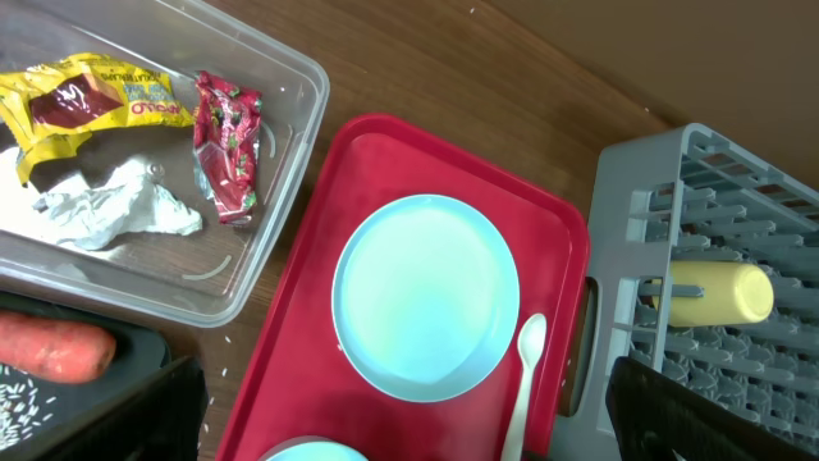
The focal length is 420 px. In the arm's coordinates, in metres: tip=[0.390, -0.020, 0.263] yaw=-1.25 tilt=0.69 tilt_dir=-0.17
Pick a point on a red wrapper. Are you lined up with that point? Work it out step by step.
Red wrapper: at (228, 117)
Going straight down, the gripper lands at: (290, 311)
Offset right in the image ~ -0.058 m
Offset up in the image ~ 0.153 m
Image right, in the arm's axes = (cos(yaw), sin(yaw)) = (cos(-1.25), sin(-1.25)) = (0.315, -0.949)
Image up, in the arm's axes = (-sin(yaw), cos(yaw)) = (0.949, 0.315)
Move = offset right * image right + offset up * image up = -0.058 * (0.315, -0.949) + 0.153 * (0.949, 0.315) = (0.127, 0.103) m
Goal = tip + move = (0.390, -0.020) + (0.127, 0.103) = (0.517, 0.083) m
Distance to move = sqrt(0.127**2 + 0.103**2) = 0.164 m
Lined up (within 0.02 m)? 0.164 >= 0.02, so no
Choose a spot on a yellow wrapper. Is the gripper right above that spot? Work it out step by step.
Yellow wrapper: at (86, 94)
Going straight down, the gripper lands at: (290, 311)
Offset right in the image ~ -0.142 m
Offset up in the image ~ 0.143 m
Image right, in the arm's axes = (cos(yaw), sin(yaw)) = (cos(-1.25), sin(-1.25)) = (0.315, -0.949)
Image up, in the arm's axes = (-sin(yaw), cos(yaw)) = (0.949, 0.315)
Move = offset right * image right + offset up * image up = -0.142 * (0.315, -0.949) + 0.143 * (0.949, 0.315) = (0.091, 0.180) m
Goal = tip + move = (0.390, -0.020) + (0.091, 0.180) = (0.481, 0.160) m
Distance to move = sqrt(0.091**2 + 0.180**2) = 0.202 m
Lined up (within 0.02 m)? 0.202 >= 0.02, so no
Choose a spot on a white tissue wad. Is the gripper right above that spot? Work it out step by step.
White tissue wad: at (132, 205)
Going straight down, the gripper lands at: (290, 311)
Offset right in the image ~ -0.116 m
Offset up in the image ~ 0.076 m
Image right, in the arm's axes = (cos(yaw), sin(yaw)) = (cos(-1.25), sin(-1.25)) = (0.315, -0.949)
Image up, in the arm's axes = (-sin(yaw), cos(yaw)) = (0.949, 0.315)
Move = offset right * image right + offset up * image up = -0.116 * (0.315, -0.949) + 0.076 * (0.949, 0.315) = (0.036, 0.134) m
Goal = tip + move = (0.390, -0.020) + (0.036, 0.134) = (0.426, 0.114) m
Distance to move = sqrt(0.036**2 + 0.134**2) = 0.139 m
Lined up (within 0.02 m)? 0.139 >= 0.02, so no
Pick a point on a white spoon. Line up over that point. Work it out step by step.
White spoon: at (532, 332)
Going straight down, the gripper lands at: (290, 311)
Offset right in the image ~ 0.239 m
Offset up in the image ~ -0.023 m
Image right, in the arm's axes = (cos(yaw), sin(yaw)) = (cos(-1.25), sin(-1.25)) = (0.315, -0.949)
Image up, in the arm's axes = (-sin(yaw), cos(yaw)) = (0.949, 0.315)
Move = offset right * image right + offset up * image up = 0.239 * (0.315, -0.949) + (-0.023) * (0.949, 0.315) = (0.053, -0.234) m
Goal = tip + move = (0.390, -0.020) + (0.053, -0.234) = (0.443, -0.254) m
Distance to move = sqrt(0.053**2 + (-0.234)**2) = 0.240 m
Already lined up (within 0.02 m)? 0.240 >= 0.02, so no
